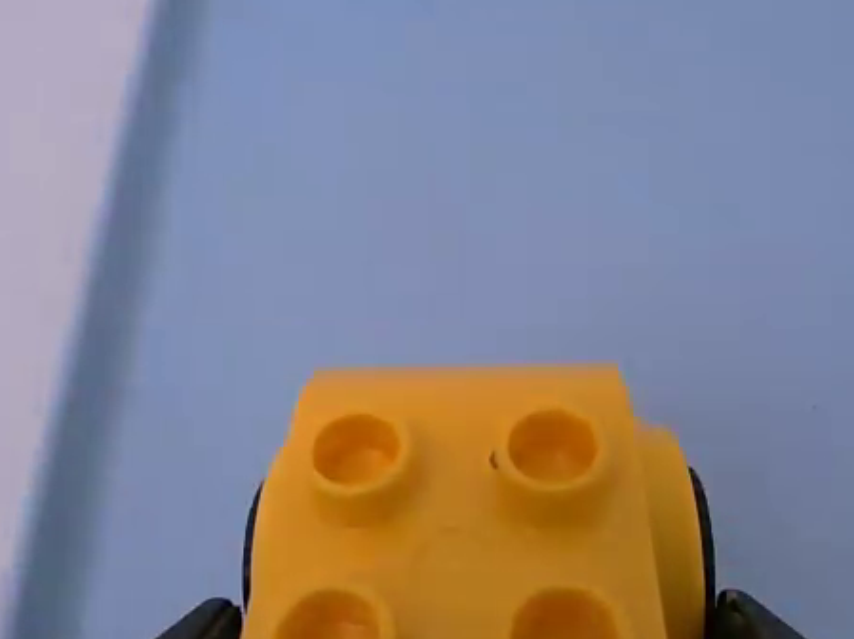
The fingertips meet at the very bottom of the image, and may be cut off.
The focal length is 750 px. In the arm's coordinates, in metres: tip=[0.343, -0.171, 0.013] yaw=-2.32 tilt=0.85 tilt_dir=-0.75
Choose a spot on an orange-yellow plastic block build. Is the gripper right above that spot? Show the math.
Orange-yellow plastic block build: at (451, 537)
Spot straight below the gripper: (473, 637)
Error right in the image ≈ -0.002 m
Error up in the image ≈ 0.008 m
Image right, in the arm's axes = (cos(yaw), sin(yaw)) = (cos(-2.32), sin(-2.32)) = (-0.681, -0.732)
Image up, in the arm's axes = (-sin(yaw), cos(yaw)) = (0.732, -0.681)
Move = error right * image right + error up * image up = -0.002 * (-0.681, -0.732) + 0.008 * (0.732, -0.681) = (0.007, -0.004) m
Goal = tip + move = (0.343, -0.171) + (0.007, -0.004) = (0.350, -0.175) m
Length of the move = sqrt(0.007^2 + (-0.004)^2) = 0.008 m
Lined up (within 0.02 m)? 0.008 < 0.02, so yes
